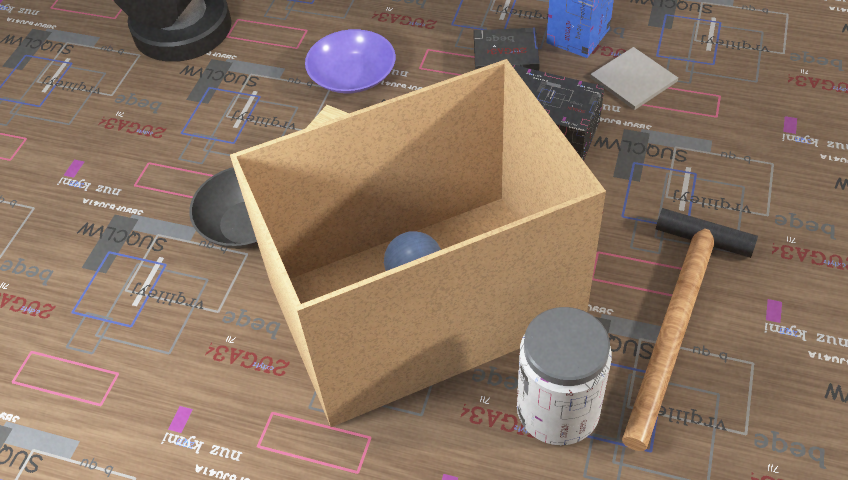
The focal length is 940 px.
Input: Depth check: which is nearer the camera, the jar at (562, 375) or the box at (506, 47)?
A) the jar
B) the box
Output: A)
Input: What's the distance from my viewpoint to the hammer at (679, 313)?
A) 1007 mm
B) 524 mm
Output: A)
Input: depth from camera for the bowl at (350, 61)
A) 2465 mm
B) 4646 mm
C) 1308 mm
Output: C)
